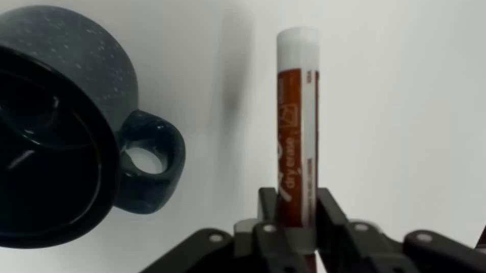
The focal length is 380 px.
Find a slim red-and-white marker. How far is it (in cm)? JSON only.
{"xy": [299, 38], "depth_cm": 14.4}
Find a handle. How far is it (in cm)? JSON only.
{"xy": [149, 132], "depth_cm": 22.3}
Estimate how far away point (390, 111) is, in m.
0.25
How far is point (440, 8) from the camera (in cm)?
21.8
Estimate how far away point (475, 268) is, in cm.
10.5
